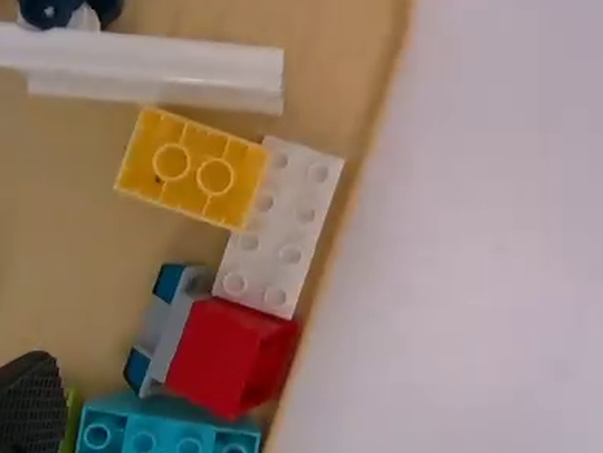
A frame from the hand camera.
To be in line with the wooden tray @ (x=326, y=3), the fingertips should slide 11mm to the left.
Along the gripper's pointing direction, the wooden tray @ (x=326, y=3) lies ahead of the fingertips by 175mm.
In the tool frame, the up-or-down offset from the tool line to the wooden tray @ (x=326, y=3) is 24mm up.
